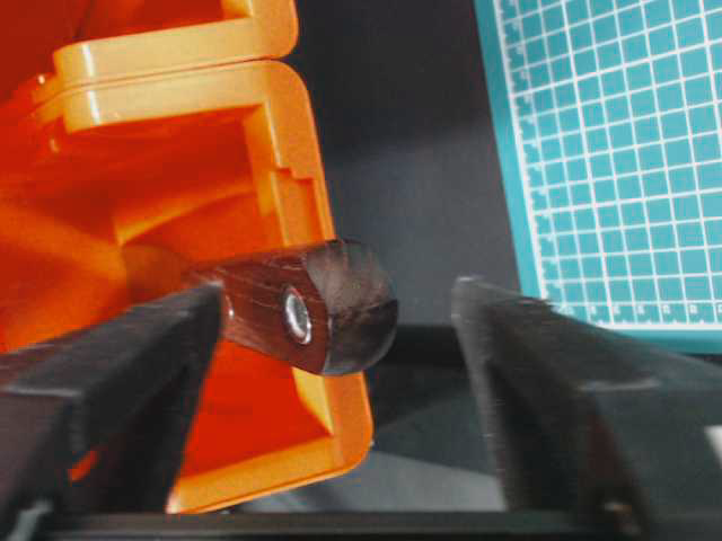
Query: Range to the spot at (639, 355)?
[A] 13.8 centimetres [B] 9.5 centimetres
Result: B
Query: Range to the spot at (128, 294)?
[A] 28.7 centimetres [B] 210.5 centimetres [C] 55.7 centimetres [D] 108.3 centimetres
Result: A
Query: Range to the spot at (510, 122)?
[A] 30.6 centimetres [B] 8.4 centimetres [C] 58.2 centimetres [D] 16.1 centimetres
Result: A
Query: Range to the spot at (623, 179)?
[A] 57.8 centimetres [B] 27.4 centimetres [C] 13.0 centimetres
Result: B
Query: Range to the spot at (590, 344)?
[A] 16.2 centimetres [B] 10.2 centimetres
Result: B
